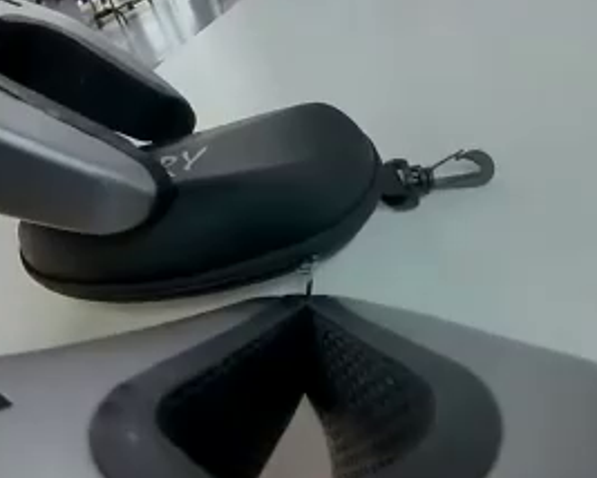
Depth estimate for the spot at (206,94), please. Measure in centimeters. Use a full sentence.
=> The distance from the camera to the spot at (206,94) is 26.6 cm.
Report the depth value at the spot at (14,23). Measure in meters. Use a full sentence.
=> From where the picture was taken, the spot at (14,23) is about 0.092 m away.
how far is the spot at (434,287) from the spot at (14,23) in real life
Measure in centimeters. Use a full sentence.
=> Measured point to point, the spot at (14,23) and the spot at (434,287) are 19.5 cm apart.
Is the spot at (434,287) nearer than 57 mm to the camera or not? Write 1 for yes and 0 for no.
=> 0
